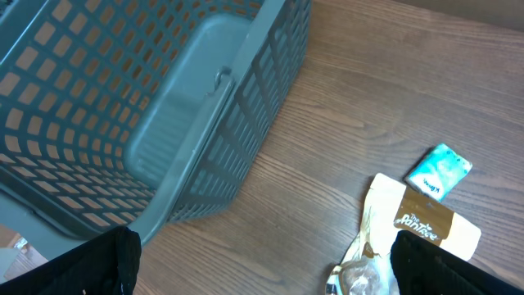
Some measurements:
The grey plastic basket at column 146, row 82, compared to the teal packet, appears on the left side in the image.
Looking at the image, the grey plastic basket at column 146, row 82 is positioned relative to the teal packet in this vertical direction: up.
